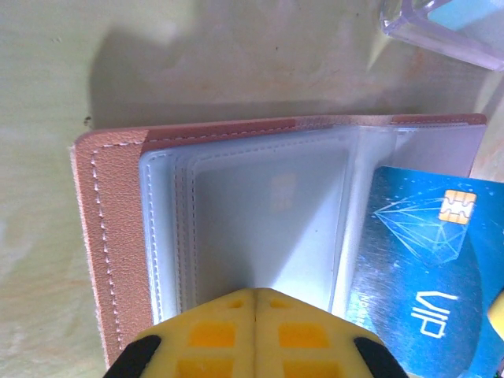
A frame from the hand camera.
What's the left/right, up/down, in/out move that gets the jaws onto the blue credit card at (425, 252)? (Unit: centimeters) Count right and up and forward as positive.
[6, 0, 1]
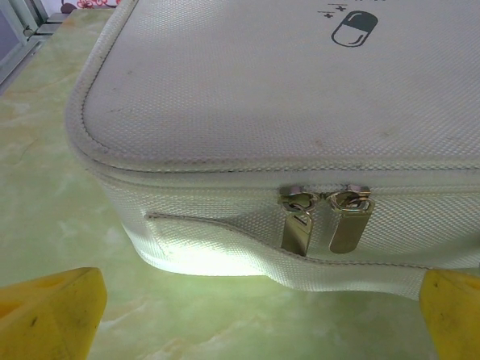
What's the left/right, up/down, in/out move that gets the jaws onto the bag at (322, 94)? (Unit: centimeters) Positive means right and up and forward.
[2, 4, 5]
